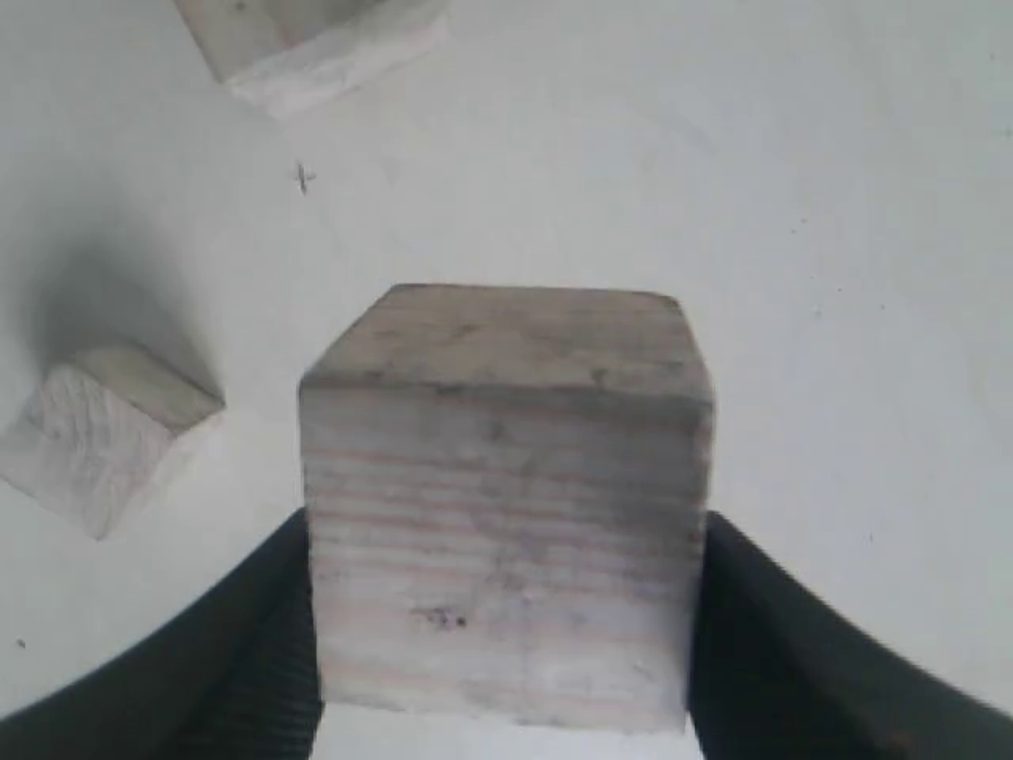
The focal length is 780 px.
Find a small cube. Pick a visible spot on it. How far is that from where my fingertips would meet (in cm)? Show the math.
Where the fingertips would meet: at (500, 556), depth ≈ 12.0 cm
Small cube: at (103, 436), depth ≈ 21.5 cm
Ahead = object depth - fingertip depth = 21.5 - 12.0 = 9.5 cm
Right of the fingertips ≈ -10.9 cm
Down from the fingertips ≈ -0.8 cm
Distance = √(ahead² + right² + down²) = √(9.5² + (-10.9)² + (-0.8)²) = 14.5 cm
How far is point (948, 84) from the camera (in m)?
0.25
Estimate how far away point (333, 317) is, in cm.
25.3
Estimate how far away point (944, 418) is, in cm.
26.0
